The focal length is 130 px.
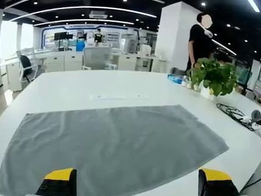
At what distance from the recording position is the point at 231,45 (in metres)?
3.775

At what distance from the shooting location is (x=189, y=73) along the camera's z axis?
0.869 m

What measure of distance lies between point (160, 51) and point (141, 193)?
12.781 ft

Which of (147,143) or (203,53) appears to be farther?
(203,53)

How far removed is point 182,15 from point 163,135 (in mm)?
3648

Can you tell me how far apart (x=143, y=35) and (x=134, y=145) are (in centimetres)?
682.7

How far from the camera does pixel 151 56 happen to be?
3.328m

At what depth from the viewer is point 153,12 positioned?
435.9 cm

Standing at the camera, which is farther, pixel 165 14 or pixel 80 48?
pixel 165 14

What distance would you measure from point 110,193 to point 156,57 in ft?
11.500

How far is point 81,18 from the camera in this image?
206.40 inches

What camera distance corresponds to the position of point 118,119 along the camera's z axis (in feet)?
1.415

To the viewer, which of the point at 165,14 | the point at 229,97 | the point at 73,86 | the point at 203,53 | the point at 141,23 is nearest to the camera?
the point at 73,86

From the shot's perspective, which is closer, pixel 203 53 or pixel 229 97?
pixel 229 97

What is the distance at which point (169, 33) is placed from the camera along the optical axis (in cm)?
322.2

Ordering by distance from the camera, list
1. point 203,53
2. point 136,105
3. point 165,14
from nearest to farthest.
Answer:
1. point 136,105
2. point 203,53
3. point 165,14

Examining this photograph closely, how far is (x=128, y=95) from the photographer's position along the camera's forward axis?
640mm

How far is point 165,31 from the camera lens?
342.7 centimetres

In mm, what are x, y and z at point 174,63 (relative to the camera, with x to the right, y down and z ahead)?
(1130, -925, 3172)

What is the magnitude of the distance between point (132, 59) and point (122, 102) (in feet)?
7.950

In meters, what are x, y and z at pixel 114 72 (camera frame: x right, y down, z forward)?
(-0.138, -0.220, 1.080)

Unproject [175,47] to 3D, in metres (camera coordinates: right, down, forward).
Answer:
(1.138, -1.354, 3.040)

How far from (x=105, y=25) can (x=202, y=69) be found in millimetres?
6414
